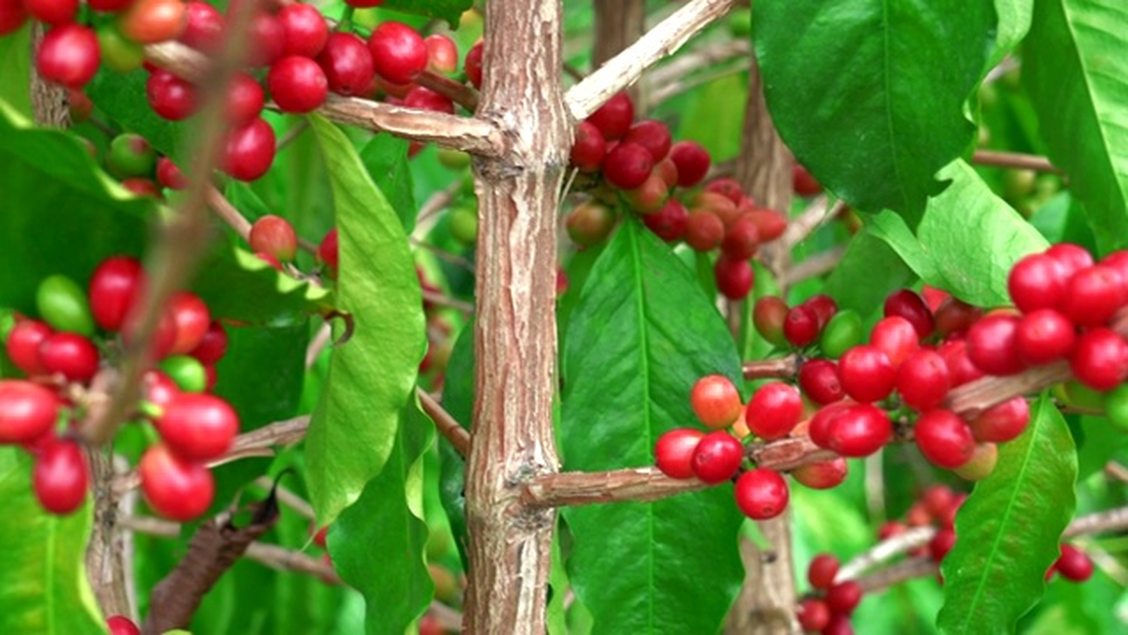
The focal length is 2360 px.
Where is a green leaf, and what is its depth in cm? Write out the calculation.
Position in the image: (374, 337)
Edge pixels: (346, 507), (349, 143)
Span in the image = √((349 - 346)² + (507 - 143)²) = 364 px
True span ≈ 7.3 cm
Depth = focal length · true span / span in the image = 2360 · 7.3 / 364 = 47.3 cm
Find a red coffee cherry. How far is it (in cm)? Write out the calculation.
Position in the image: (198, 425)
Edge pixels: (157, 424), (238, 429)
Span in the image = √((238 - 157)² + (429 - 424)²) = 81 px
True span ≈ 1.4 cm
Depth = focal length · true span / span in the image = 2360 · 1.4 / 81 = 40.8 cm
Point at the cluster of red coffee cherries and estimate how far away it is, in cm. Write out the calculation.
Position in the image: (654, 189)
Edge pixels: (577, 134), (755, 251)
Span in the image = √((755 - 577)² + (251 - 134)²) = 213 px
True span ≈ 5.4 cm
Depth = focal length · true span / span in the image = 2360 · 5.4 / 213 = 59.8 cm
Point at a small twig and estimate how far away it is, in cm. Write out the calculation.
Position in the image: (1012, 161)
Edge pixels: (972, 156), (1060, 170)
Span in the image = √((1060 - 972)² + (170 - 156)²) = 89 px
True span ≈ 2.6 cm
Depth = focal length · true span / span in the image = 2360 · 2.6 / 89 = 68.9 cm
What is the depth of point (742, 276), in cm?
63.3
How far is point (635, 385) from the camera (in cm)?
54.8
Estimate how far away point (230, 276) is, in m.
0.441
